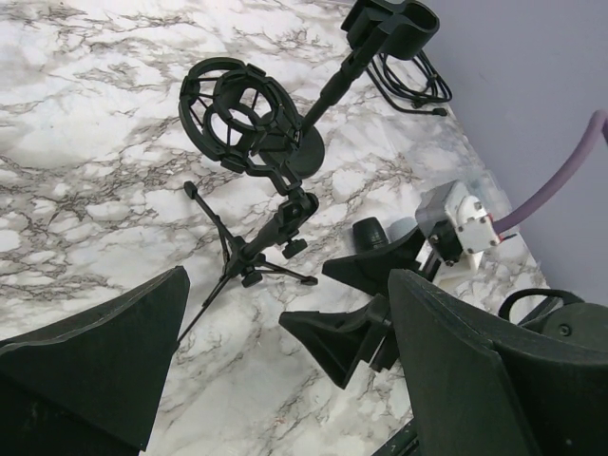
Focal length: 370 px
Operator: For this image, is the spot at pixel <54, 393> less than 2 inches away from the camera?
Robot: No
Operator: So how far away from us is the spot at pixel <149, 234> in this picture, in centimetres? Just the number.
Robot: 39.9
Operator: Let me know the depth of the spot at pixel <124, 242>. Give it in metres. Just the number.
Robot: 0.384
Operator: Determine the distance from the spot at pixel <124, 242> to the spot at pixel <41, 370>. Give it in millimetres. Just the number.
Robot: 348
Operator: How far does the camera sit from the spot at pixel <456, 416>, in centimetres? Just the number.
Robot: 8.7
